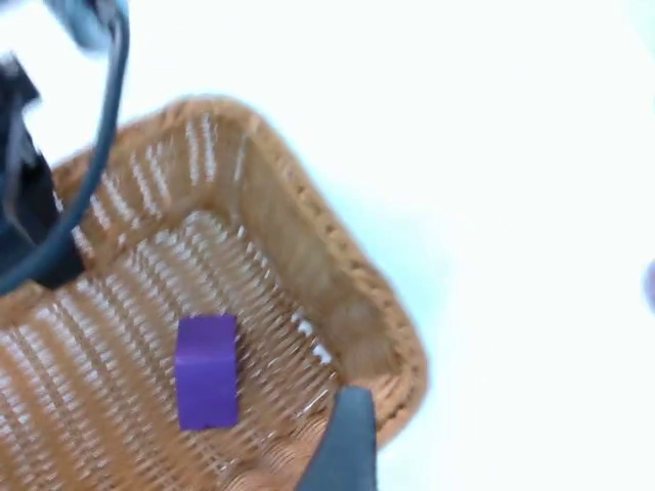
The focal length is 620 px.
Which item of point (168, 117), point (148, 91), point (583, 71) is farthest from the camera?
point (583, 71)

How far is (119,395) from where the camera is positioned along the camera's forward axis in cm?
40.7

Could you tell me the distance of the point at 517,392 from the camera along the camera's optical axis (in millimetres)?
463

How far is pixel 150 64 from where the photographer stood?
1.589ft

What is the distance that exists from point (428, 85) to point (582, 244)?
0.18 m

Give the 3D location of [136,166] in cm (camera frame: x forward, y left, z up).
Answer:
(37.1, 11.2, 5.7)

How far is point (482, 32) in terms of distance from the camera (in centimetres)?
54.0

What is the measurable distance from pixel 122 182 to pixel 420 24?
299 millimetres

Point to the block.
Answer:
(206, 369)

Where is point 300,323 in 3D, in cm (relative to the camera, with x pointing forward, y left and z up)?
(43.7, 1.8, -4.3)

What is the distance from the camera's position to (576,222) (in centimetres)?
50.8

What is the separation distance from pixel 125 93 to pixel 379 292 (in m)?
0.26

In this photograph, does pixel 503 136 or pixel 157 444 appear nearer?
pixel 157 444

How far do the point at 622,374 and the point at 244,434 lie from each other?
0.949 ft

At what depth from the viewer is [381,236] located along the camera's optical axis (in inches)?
18.77

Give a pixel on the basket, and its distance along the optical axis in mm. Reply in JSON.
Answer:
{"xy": [338, 276], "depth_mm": 369}

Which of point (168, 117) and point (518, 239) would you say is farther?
point (518, 239)

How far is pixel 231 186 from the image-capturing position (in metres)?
0.42

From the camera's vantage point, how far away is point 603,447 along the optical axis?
46.2 cm
